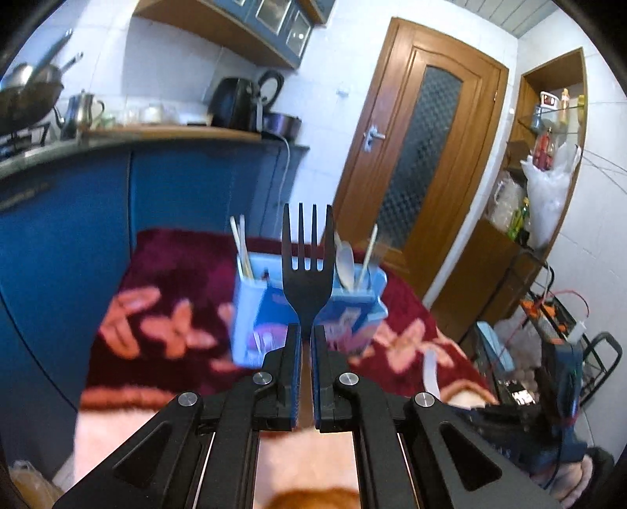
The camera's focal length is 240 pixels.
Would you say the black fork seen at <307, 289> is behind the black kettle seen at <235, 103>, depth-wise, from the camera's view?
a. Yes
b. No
b
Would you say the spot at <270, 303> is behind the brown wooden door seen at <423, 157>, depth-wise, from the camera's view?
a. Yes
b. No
b
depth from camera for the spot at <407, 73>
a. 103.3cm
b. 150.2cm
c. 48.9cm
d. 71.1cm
a
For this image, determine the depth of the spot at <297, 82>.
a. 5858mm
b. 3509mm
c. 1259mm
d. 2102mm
c
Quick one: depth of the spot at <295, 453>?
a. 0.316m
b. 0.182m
b
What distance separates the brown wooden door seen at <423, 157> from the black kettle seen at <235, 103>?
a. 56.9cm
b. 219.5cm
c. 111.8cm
c
